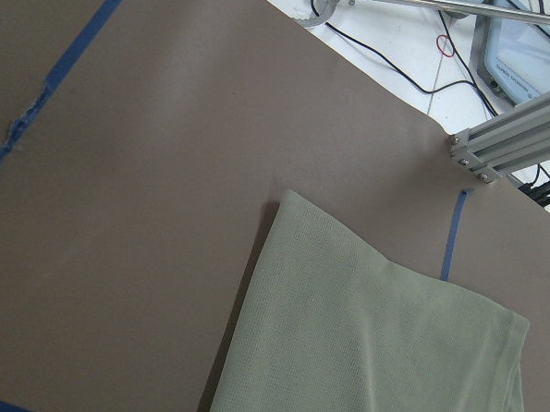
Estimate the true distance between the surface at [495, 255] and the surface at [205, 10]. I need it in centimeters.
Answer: 40.7 centimeters.
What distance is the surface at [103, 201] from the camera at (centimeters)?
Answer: 31.1 centimeters.
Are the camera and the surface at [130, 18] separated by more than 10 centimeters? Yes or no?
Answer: Yes.
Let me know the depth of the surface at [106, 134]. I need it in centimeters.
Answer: 32.4 centimeters.
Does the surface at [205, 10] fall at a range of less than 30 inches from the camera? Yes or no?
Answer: Yes.
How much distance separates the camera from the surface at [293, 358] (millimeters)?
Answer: 346 millimeters.
